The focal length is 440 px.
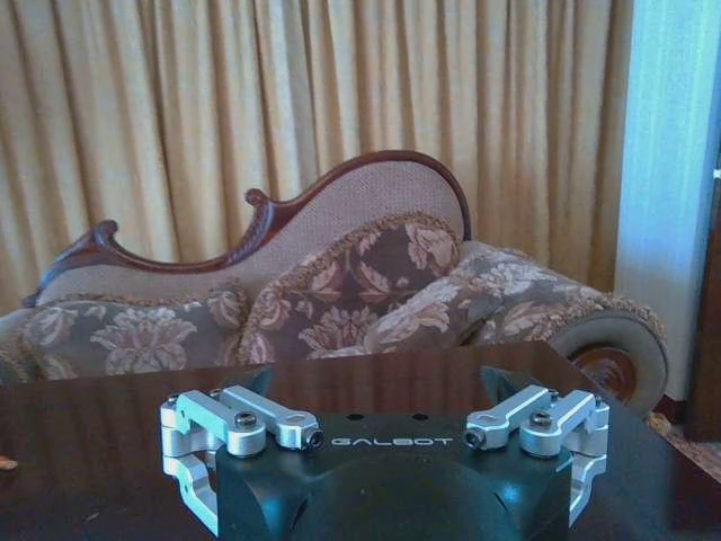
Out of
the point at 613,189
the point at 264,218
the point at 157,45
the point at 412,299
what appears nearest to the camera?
the point at 412,299

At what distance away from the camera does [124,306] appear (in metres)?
1.46

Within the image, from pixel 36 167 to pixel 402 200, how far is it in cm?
173.3

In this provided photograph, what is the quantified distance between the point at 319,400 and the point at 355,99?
6.283ft

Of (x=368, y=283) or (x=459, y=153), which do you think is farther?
(x=459, y=153)

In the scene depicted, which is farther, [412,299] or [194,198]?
[194,198]

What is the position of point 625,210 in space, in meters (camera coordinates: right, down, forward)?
(1.143, -0.267, 1.854)

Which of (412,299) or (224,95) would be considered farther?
(224,95)

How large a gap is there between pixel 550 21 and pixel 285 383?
232.4 centimetres

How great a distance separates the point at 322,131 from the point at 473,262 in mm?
1102

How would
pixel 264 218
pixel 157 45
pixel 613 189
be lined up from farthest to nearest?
1. pixel 613 189
2. pixel 157 45
3. pixel 264 218

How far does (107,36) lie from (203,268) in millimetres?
1200

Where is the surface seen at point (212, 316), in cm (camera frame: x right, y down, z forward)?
(-48.0, 14.4, 147.3)

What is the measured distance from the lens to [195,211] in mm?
2160

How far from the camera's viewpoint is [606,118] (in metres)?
2.22

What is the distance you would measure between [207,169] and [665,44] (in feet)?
6.33

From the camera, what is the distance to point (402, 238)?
1.43m

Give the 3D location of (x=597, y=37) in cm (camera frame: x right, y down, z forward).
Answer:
(118.0, -115.0, 213.4)

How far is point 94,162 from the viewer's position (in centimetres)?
206.6

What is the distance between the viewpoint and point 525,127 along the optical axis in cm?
220.8

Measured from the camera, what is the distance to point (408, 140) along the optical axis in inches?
85.79

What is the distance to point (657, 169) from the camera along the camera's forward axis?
1663mm

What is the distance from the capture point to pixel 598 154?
7.416 feet
